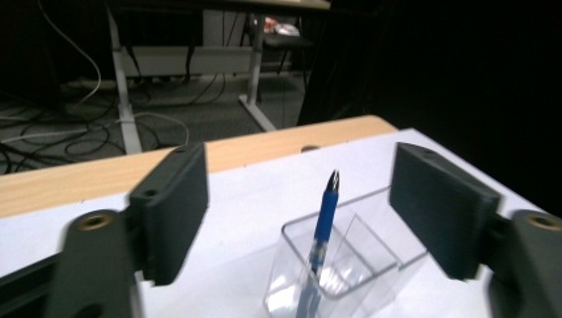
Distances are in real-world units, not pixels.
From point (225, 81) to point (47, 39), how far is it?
116.4cm

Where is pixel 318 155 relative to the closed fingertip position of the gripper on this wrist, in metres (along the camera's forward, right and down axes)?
(0.354, 0.051, -0.008)

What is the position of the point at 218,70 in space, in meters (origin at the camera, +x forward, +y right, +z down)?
(1.620, -0.357, -0.498)

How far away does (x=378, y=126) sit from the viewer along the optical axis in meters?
0.621

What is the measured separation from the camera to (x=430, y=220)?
3.50 inches

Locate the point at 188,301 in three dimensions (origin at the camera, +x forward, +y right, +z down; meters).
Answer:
(0.251, -0.081, 0.125)

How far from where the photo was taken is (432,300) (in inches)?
11.54

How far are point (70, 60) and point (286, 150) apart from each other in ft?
5.795

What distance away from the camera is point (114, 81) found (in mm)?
1823

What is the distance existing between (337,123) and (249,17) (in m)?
1.597

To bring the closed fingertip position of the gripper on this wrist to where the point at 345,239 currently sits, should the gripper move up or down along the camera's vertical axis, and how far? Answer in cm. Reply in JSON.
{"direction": "down", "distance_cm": 5.9}

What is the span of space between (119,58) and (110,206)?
129.4 cm

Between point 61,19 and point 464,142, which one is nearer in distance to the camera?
point 464,142

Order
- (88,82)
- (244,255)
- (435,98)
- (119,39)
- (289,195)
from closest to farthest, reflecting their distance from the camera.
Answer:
1. (244,255)
2. (289,195)
3. (435,98)
4. (119,39)
5. (88,82)

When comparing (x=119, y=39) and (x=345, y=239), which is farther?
(x=119, y=39)

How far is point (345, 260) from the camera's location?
0.218 meters

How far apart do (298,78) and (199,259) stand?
233.3 cm

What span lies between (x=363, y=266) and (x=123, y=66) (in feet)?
5.073

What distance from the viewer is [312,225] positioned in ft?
0.723

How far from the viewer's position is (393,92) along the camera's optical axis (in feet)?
3.770

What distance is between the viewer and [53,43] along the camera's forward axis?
1553mm

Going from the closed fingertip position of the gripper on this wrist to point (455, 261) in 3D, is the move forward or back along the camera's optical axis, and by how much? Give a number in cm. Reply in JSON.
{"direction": "back", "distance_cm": 3.2}

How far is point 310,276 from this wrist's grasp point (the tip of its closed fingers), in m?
0.098

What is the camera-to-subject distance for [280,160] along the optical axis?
43.6 cm

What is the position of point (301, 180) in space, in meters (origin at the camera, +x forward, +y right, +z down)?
(0.408, 0.029, 0.031)

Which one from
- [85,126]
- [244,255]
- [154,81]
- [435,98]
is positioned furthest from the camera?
[154,81]

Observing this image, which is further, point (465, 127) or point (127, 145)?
point (127, 145)
